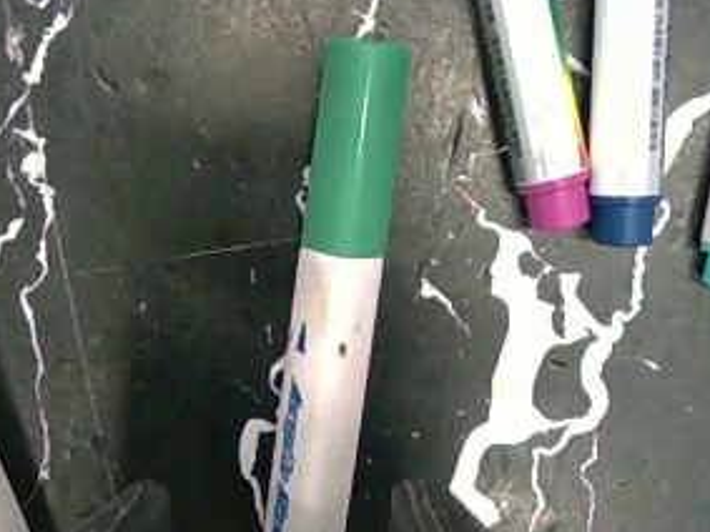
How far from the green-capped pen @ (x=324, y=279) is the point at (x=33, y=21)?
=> 6 centimeters
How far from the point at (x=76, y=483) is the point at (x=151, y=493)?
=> 3 centimeters
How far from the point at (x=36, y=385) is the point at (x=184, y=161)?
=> 4 centimeters
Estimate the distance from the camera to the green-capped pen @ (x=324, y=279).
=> 15 centimeters
